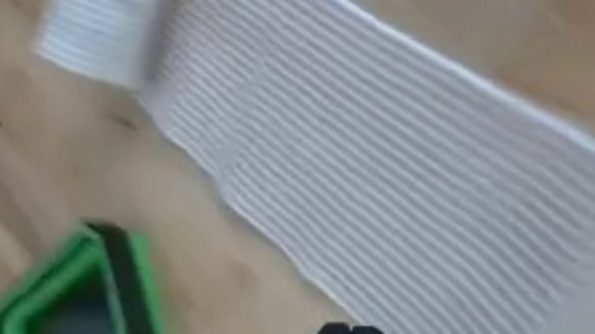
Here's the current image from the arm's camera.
What's the camera depth reading for the surface at 223,53, in cm? approx. 23.3 centimetres
Which has more distance from the camera: the surface at 533,189 or the surface at 291,123? the surface at 291,123
The surface at 533,189 and the surface at 145,109: distance, in cm? approx. 16.1 centimetres
How far off is the surface at 15,51 from the surface at 291,123, in cm? approx. 20.2 centimetres
Say the depth of the surface at 313,141. [cm] approx. 20.2 centimetres
Which is further off, the surface at 259,315 or the surface at 145,109? the surface at 145,109
Given 66 centimetres, is the surface at 15,51 nearer the camera than that? yep
